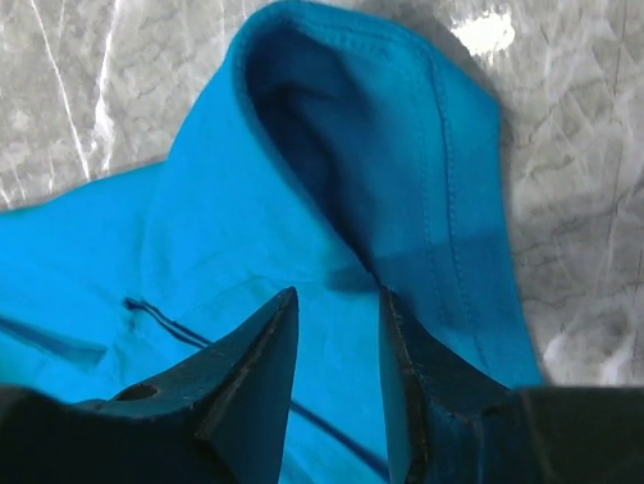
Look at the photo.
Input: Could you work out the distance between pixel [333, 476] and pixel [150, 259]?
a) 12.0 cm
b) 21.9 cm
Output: a) 12.0 cm
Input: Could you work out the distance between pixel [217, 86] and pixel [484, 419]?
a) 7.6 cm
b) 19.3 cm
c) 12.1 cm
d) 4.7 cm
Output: c) 12.1 cm
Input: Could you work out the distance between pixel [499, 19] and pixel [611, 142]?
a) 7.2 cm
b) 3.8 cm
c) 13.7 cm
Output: b) 3.8 cm
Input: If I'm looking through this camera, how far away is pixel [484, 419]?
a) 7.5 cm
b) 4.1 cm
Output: b) 4.1 cm
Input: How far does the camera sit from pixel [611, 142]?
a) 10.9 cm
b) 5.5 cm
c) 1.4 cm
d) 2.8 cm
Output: a) 10.9 cm
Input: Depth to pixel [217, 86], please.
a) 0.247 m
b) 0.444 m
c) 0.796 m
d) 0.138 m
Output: d) 0.138 m
